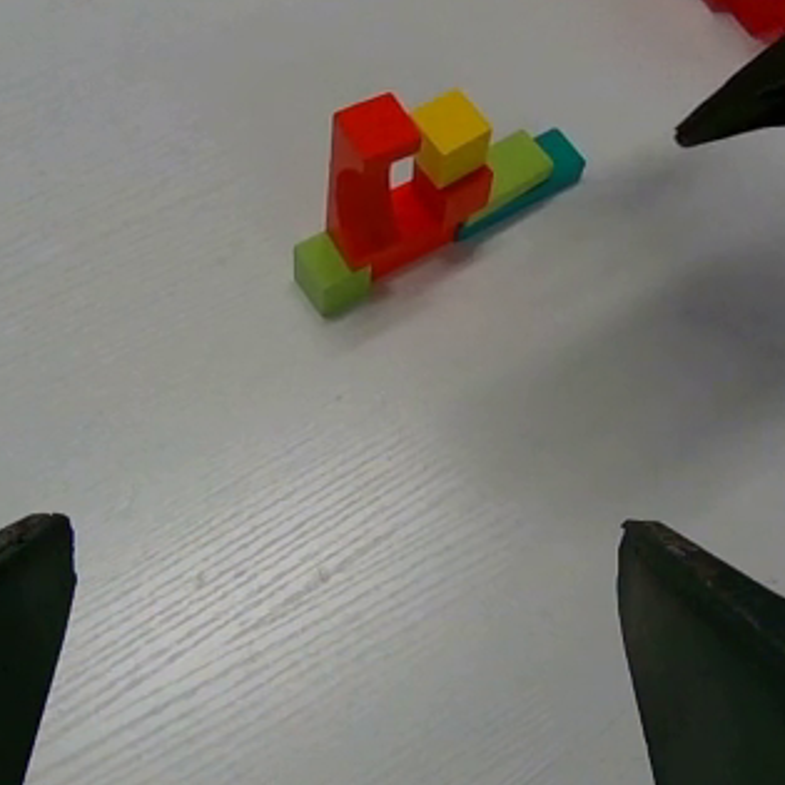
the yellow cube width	0.031 m
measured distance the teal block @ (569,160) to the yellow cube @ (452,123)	0.095 m
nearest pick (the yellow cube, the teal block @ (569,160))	the yellow cube
